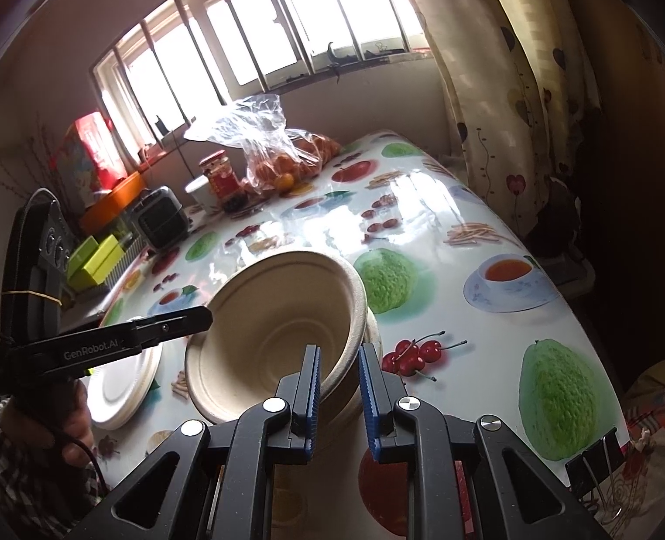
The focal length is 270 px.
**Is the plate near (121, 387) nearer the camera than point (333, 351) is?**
No

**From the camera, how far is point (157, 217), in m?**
Approx. 0.509 m

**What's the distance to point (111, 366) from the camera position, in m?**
Approx. 0.303 m

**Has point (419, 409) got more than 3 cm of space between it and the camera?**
Yes

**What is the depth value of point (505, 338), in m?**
Approx. 0.165 m

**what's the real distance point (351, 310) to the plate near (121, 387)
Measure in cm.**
Approx. 35.7 cm

